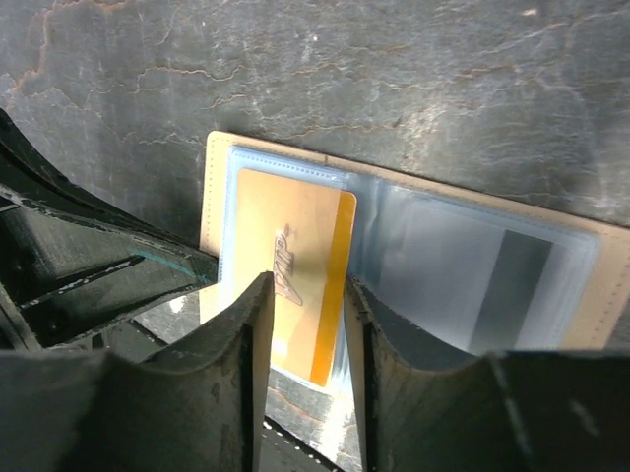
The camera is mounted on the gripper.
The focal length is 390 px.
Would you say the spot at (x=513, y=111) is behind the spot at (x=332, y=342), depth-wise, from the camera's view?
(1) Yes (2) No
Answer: (2) No
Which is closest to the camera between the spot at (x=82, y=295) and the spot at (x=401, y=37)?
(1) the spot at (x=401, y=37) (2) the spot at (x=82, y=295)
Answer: (1) the spot at (x=401, y=37)
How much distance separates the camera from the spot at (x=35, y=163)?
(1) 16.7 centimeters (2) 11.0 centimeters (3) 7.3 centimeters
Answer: (1) 16.7 centimeters
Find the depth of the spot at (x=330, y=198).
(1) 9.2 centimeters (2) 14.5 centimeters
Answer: (2) 14.5 centimeters
